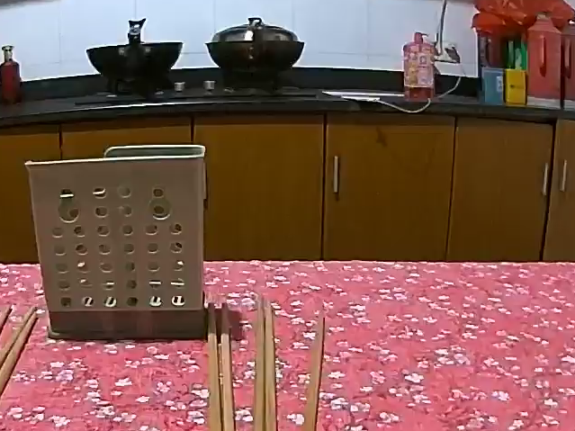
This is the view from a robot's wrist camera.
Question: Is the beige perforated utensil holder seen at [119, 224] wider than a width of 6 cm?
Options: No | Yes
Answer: Yes

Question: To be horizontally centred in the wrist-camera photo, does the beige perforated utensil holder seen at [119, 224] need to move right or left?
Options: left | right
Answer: right

